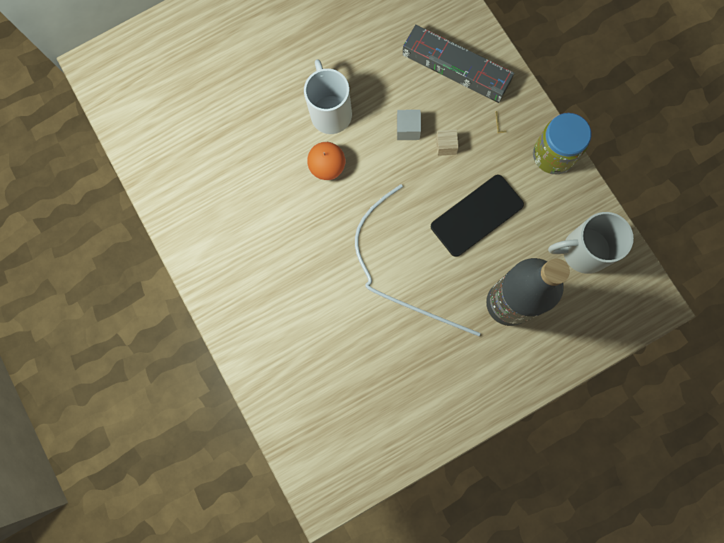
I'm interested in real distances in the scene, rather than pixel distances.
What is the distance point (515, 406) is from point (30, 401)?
139.9 cm

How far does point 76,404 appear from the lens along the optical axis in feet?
5.95

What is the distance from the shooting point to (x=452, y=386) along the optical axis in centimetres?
105.4

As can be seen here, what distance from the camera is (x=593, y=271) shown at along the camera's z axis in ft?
3.46

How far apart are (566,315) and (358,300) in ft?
1.11

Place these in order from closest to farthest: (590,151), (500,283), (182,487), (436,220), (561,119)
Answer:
(500,283), (561,119), (436,220), (182,487), (590,151)

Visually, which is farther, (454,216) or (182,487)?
(182,487)

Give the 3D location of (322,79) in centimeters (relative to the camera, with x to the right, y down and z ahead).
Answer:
(-6.5, -31.3, 107.7)

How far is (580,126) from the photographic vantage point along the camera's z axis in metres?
1.02

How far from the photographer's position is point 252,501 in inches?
68.95

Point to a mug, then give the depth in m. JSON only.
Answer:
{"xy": [328, 96], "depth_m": 1.142}

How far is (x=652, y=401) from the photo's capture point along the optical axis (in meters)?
1.76

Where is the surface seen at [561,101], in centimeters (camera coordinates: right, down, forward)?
(57.9, -49.3, 191.2)

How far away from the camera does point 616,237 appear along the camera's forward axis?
1.04 metres

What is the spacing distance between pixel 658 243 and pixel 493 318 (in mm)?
992

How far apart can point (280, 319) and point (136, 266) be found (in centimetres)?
94.4

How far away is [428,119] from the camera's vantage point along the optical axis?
1132 millimetres
